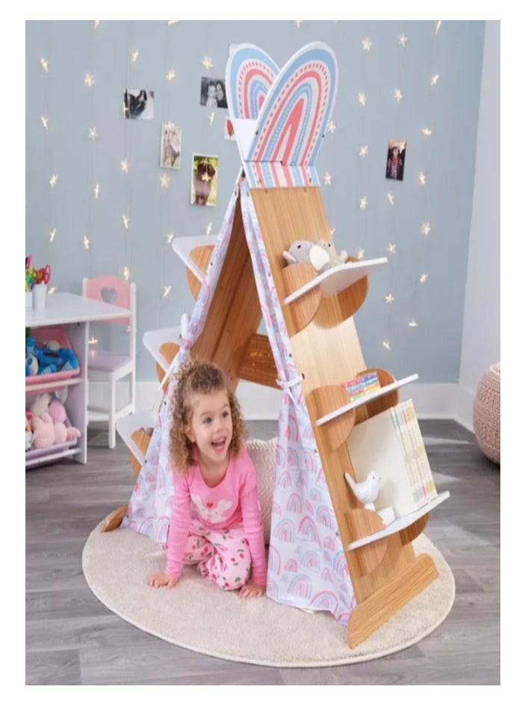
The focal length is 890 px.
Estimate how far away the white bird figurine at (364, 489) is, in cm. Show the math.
Opposite edges: (372, 471), (372, 511)
Real span ≈ 10.6 cm
Apparent span = 511 - 471 = 40 px
Depth = focal length · real span / apparent span = 890 · 10.6 / 40 = 235.8 cm
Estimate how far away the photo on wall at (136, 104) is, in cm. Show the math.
Opposite edges: (122, 104), (154, 104)
Real span ≈ 13.8 cm
Apparent span = 154 - 122 = 32 px
Depth = focal length · real span / apparent span = 890 · 13.8 / 32 = 383.8 cm
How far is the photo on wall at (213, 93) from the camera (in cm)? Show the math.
Opposite edges: (213, 78), (213, 108)
Real span ≈ 13.3 cm
Apparent span = 108 - 78 = 30 px
Depth = focal length · real span / apparent span = 890 · 13.3 / 30 = 394.6 cm
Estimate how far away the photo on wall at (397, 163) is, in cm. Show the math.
Opposite edges: (397, 139), (394, 180)
Real span ≈ 19.3 cm
Apparent span = √((397 - 394)² + (180 - 139)²) = 41 px
Depth = focal length · real span / apparent span = 890 · 19.3 / 41 = 419.0 cm
